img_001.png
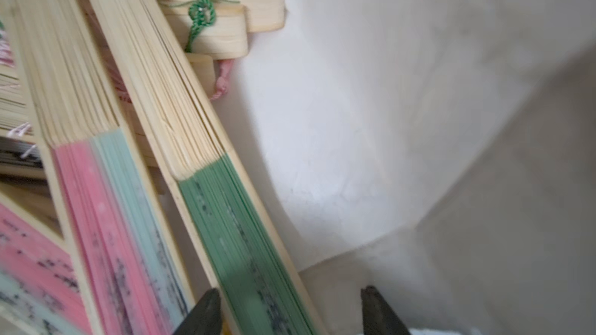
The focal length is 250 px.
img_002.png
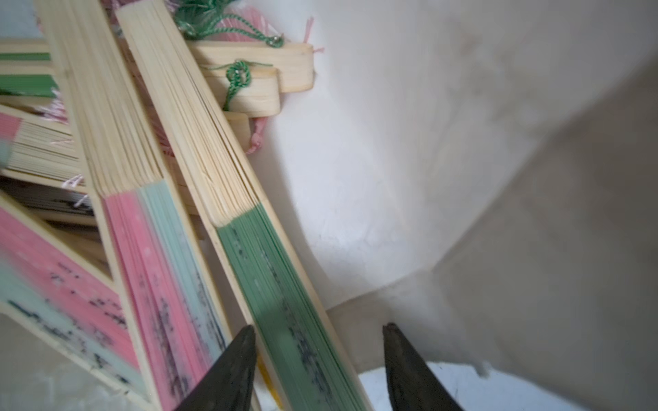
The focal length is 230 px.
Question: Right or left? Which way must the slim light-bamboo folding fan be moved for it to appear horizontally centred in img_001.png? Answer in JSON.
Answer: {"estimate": "right"}

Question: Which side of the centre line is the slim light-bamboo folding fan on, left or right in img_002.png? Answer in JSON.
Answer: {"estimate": "left"}

